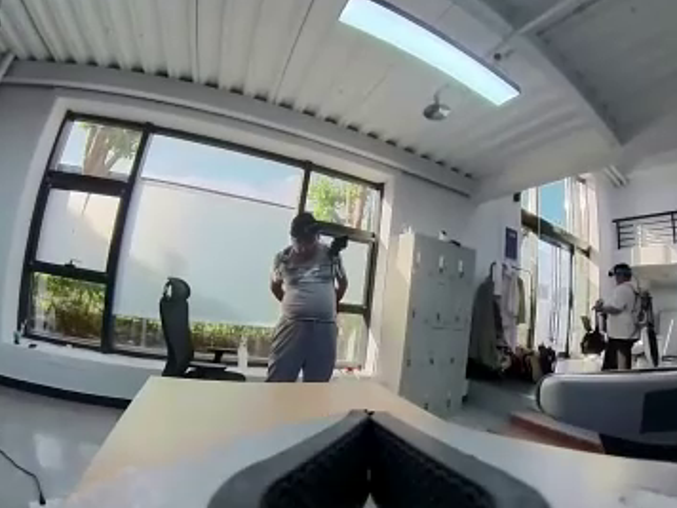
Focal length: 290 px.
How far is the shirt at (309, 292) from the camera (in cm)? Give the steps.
Real size ≈ 39.5 cm
Edges: (309, 257), (309, 318)
Size in the image = 318 - 257 = 61 px
Distance = focal length × real size / size in the image = 290 × 39.5 / 61 = 187.8 cm
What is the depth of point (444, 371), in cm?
272.8
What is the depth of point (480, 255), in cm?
369.3
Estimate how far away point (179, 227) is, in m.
2.414
